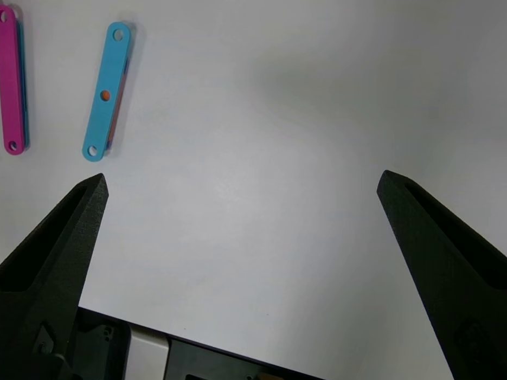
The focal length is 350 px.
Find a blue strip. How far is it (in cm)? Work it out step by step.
Location: (115, 52)
Edges: (93, 161), (122, 23)
Size in pixels = √((122 - 93)² + (161 - 23)²) = 141 px
True size ≈ 11.7 cm
Distance from the camera = focal length × true size / size in pixels = 350 × 11.7 / 141 = 29.0 cm
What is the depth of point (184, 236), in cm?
33.4
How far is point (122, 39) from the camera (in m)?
0.29
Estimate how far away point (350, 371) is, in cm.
33.4
